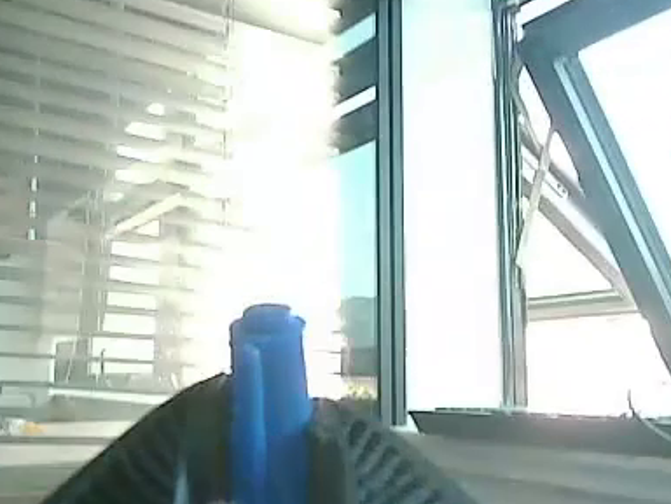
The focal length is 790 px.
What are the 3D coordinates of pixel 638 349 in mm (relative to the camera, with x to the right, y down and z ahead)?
(430, 138, 1129)

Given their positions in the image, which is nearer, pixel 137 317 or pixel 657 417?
pixel 657 417

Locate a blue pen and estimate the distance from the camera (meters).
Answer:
(268,378), 0.120 meters

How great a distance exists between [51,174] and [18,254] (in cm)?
7.9

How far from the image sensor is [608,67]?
3.047ft

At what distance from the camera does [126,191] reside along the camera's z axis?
28.91 inches

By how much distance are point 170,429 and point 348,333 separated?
2.333 ft

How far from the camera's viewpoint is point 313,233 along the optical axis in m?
0.826

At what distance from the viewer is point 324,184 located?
842mm

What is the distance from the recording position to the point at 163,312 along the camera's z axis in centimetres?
73.0

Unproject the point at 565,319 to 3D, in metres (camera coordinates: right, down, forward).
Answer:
(0.359, 0.105, 1.240)

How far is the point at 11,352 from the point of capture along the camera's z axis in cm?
66.1

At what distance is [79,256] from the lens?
0.702 meters

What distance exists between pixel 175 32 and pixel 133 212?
19.2 cm

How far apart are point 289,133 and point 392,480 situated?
0.748m

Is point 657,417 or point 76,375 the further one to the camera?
point 76,375

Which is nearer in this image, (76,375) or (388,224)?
(76,375)

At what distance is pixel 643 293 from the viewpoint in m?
0.995
